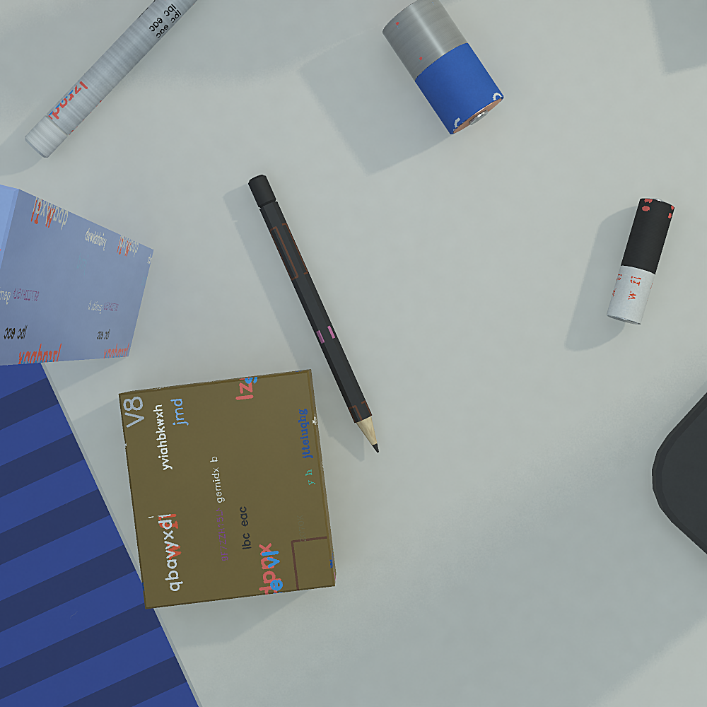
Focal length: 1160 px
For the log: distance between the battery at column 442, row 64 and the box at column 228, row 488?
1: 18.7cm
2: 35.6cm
1

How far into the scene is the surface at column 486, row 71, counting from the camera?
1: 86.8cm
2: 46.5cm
2

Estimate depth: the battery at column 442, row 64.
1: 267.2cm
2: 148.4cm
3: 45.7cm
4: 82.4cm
3

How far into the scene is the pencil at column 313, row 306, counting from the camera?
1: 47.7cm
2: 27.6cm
1

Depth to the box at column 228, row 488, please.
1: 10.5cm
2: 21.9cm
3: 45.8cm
3

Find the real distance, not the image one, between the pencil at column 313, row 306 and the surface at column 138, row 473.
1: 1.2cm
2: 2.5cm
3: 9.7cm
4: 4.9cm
3

